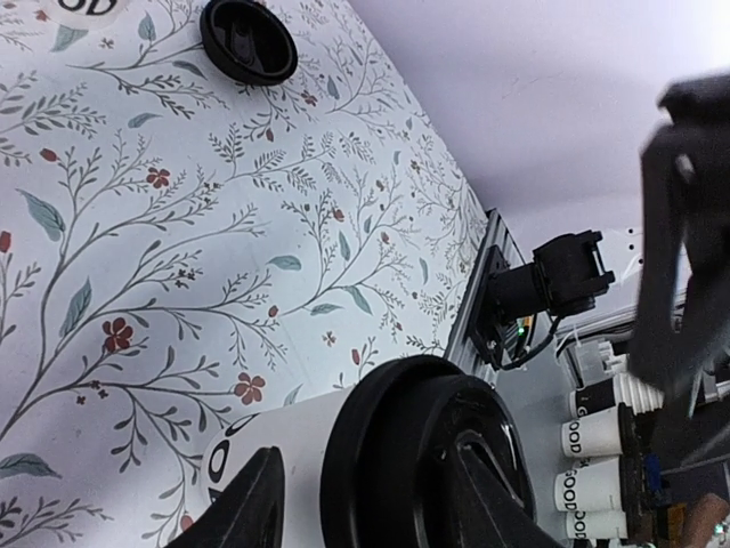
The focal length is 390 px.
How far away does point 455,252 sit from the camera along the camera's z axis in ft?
1.445

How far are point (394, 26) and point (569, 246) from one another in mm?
427

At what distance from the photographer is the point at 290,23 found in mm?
344

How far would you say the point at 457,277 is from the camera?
1.394 ft

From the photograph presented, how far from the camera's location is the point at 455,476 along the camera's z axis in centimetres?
7.8

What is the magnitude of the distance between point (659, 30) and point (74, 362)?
72.2cm

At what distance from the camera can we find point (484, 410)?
0.106 meters

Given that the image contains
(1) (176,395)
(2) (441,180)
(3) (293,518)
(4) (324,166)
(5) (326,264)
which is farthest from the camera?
(2) (441,180)

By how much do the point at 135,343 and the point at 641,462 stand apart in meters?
0.685

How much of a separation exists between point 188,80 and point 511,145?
50.7 cm

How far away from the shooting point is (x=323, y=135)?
318 mm

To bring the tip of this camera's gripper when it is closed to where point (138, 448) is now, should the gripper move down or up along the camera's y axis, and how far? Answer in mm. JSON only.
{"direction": "down", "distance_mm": 25}

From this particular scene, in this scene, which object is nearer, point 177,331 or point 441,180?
point 177,331

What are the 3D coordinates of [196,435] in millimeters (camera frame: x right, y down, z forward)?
(-77, 78, 159)

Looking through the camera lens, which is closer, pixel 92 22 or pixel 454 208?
pixel 92 22

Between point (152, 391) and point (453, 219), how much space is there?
398mm

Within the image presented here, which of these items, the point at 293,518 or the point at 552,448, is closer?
the point at 293,518

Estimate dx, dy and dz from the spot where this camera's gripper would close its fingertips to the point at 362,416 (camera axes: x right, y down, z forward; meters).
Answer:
(0.000, -0.015, -0.001)

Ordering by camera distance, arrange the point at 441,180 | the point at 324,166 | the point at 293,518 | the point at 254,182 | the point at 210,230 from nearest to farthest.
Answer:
the point at 293,518 → the point at 210,230 → the point at 254,182 → the point at 324,166 → the point at 441,180

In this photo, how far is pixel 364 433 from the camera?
0.293 feet

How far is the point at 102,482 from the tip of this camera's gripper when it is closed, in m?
0.115

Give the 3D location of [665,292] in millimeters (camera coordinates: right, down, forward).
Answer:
(79, 6, 80)

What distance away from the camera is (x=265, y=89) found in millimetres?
279

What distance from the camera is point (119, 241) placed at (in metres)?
0.161

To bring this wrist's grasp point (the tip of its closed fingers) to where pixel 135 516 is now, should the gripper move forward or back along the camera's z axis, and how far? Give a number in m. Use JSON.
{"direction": "forward", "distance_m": 0.028}

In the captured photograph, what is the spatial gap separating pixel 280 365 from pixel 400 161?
28.2 centimetres

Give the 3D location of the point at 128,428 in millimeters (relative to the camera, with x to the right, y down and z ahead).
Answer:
(-100, 68, 136)
